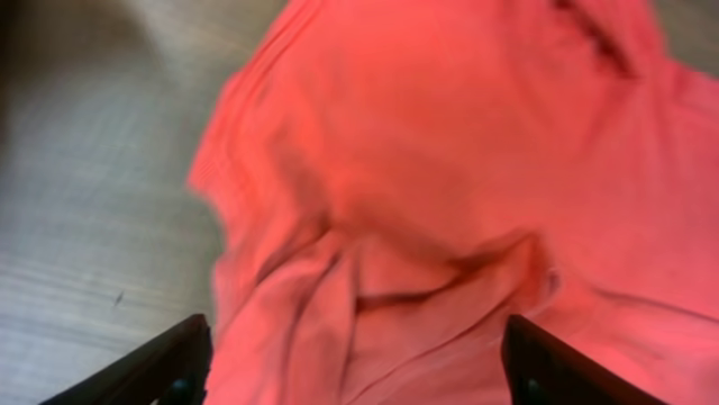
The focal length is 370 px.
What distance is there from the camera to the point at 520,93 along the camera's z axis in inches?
8.95

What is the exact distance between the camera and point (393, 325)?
8.63 inches

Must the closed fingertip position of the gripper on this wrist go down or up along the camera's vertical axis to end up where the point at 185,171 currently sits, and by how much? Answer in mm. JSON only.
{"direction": "up", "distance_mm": 50}

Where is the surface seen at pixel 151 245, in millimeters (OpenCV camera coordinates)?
(-106, 21, 183)

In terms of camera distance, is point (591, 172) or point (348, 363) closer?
point (348, 363)

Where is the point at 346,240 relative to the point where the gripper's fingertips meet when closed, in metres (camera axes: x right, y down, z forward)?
(-0.007, -0.013, 0.113)

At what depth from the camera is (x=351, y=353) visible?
213 millimetres

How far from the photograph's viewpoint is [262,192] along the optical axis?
0.637 feet

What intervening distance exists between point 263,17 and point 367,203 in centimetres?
11.2

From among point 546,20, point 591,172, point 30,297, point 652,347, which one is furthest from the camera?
point 652,347

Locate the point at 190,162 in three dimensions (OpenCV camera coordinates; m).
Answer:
(-0.086, -0.021, 0.184)

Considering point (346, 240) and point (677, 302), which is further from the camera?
point (677, 302)

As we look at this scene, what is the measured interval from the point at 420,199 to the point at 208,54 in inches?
5.42

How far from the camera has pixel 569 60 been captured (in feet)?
0.766

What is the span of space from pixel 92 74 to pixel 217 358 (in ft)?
0.507

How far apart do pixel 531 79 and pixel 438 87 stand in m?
0.065

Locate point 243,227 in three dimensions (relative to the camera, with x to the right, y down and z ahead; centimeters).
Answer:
(-6.2, 1.3, 19.4)

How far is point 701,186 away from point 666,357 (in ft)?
0.441

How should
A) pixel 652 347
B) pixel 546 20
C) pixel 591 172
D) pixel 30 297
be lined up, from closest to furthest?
pixel 30 297 → pixel 546 20 → pixel 591 172 → pixel 652 347

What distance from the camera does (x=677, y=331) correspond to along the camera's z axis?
11.10 inches

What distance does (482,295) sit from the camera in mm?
229

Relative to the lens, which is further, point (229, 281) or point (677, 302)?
point (677, 302)

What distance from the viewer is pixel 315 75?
0.639ft

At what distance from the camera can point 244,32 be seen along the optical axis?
0.184 meters

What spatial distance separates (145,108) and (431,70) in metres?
0.153

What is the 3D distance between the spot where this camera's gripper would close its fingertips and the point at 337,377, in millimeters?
134

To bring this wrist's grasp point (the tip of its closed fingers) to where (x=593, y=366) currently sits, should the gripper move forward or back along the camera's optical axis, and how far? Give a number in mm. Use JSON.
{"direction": "back", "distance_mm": 28}
